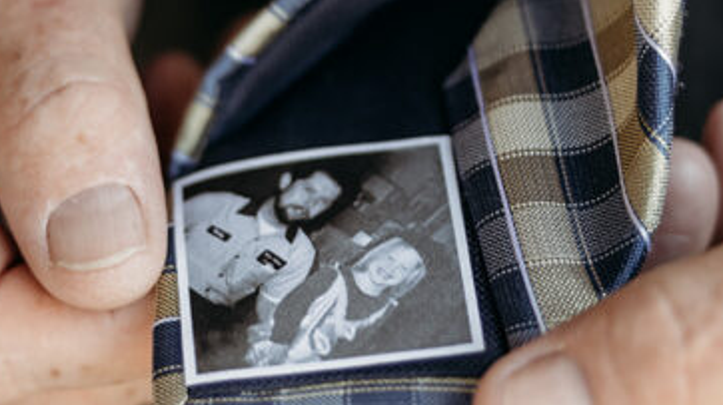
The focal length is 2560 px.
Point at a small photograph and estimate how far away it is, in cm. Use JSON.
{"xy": [326, 260], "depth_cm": 43.0}
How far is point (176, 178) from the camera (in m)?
0.45
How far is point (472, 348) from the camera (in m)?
0.42
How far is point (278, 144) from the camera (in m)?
0.45
